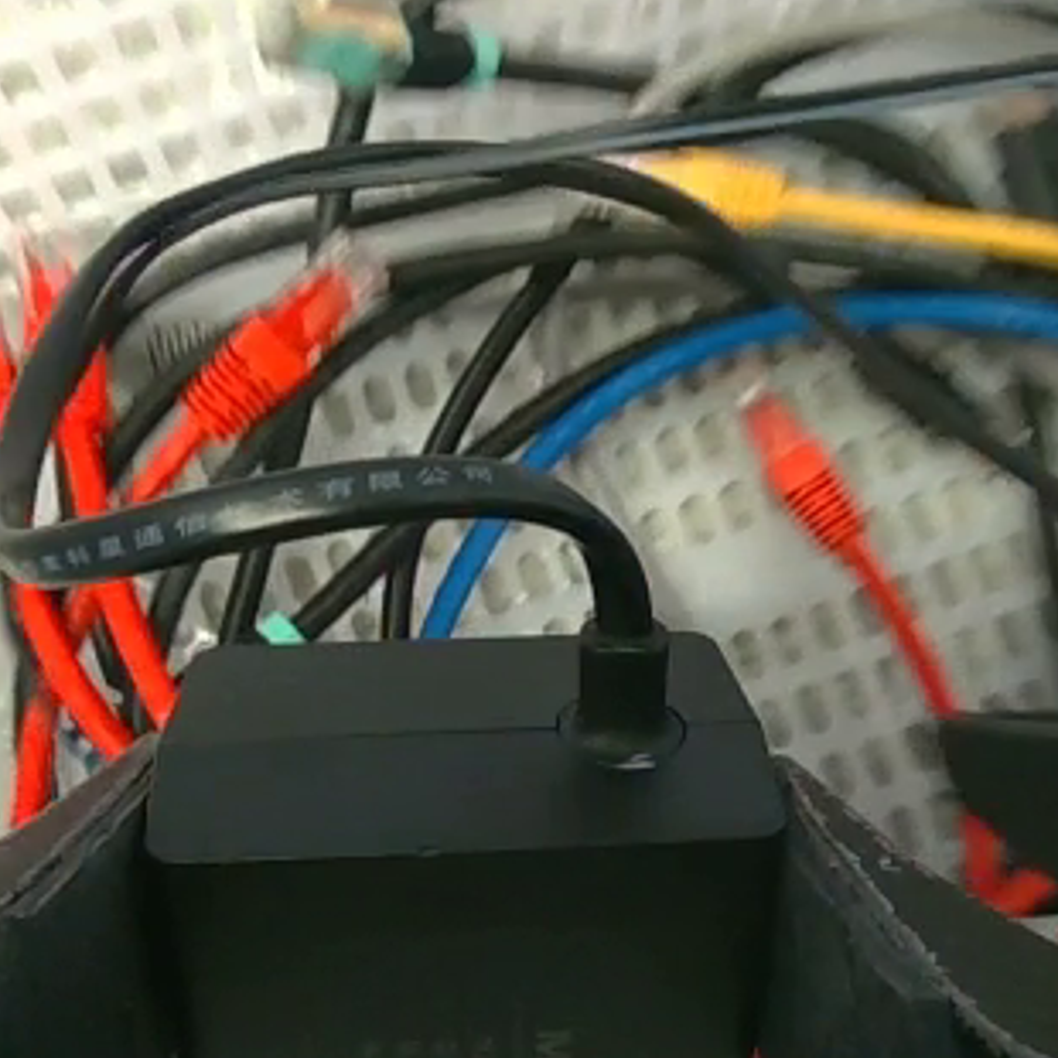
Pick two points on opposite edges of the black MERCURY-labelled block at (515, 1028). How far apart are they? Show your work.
Real size ≈ 5.5 cm
Endpoints: (186, 1028), (755, 1028)
Size in the image = 755 - 186 = 569 px
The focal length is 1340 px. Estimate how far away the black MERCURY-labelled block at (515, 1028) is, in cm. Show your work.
Distance from the camera = focal length * real size / size in the image = 1340 * 5.5 / 569 = 13.0 cm
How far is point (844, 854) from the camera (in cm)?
11.0
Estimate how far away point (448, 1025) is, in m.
0.13
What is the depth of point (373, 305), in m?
0.25
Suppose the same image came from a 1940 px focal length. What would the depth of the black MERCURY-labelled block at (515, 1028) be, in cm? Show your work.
Distance from the camera = focal length * real size / size in the image = 1940 * 5.5 / 569 = 18.8 cm
